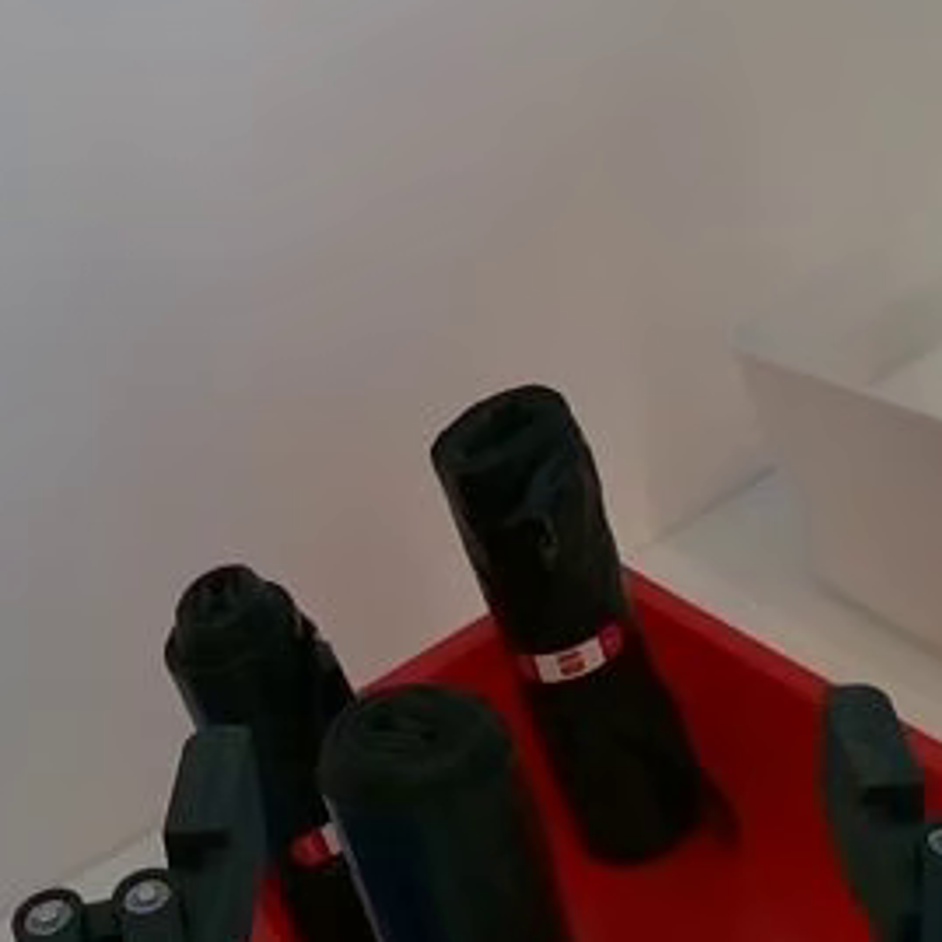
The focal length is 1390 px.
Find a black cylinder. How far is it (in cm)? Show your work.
Pixel: (449, 863)
Endpoints: (362, 899), (542, 842)
Span in pixels = sqrt((542 - 362)^2 + (899 - 842)^2) = 189 px
Physical span: about 3.8 cm
Depth = focal length * physical span / span in pixels = 1390 * 3.8 / 189 = 27.9 cm
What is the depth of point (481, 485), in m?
0.390
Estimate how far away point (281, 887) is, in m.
0.375
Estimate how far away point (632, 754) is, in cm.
42.5
